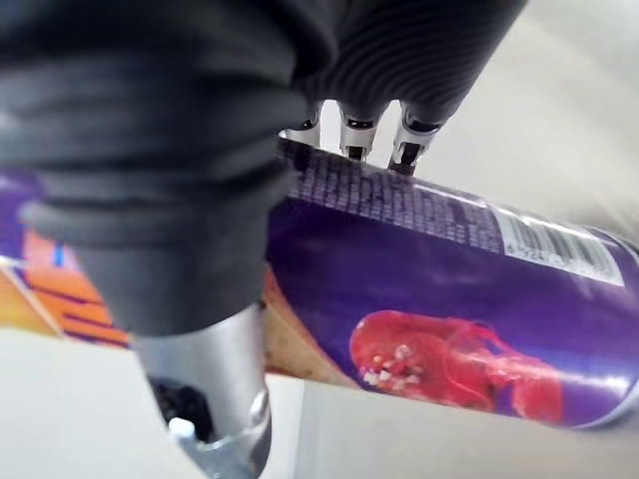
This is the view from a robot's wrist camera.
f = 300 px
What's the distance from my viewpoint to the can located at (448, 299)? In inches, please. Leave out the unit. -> 3.5
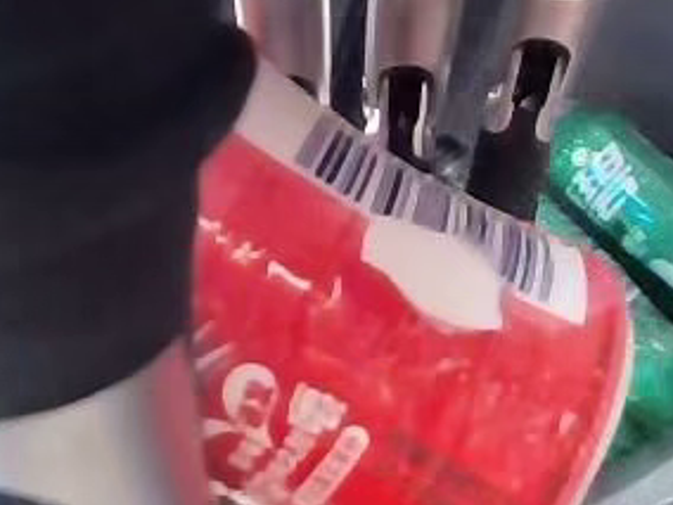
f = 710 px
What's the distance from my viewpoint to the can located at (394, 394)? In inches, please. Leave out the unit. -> 3.4
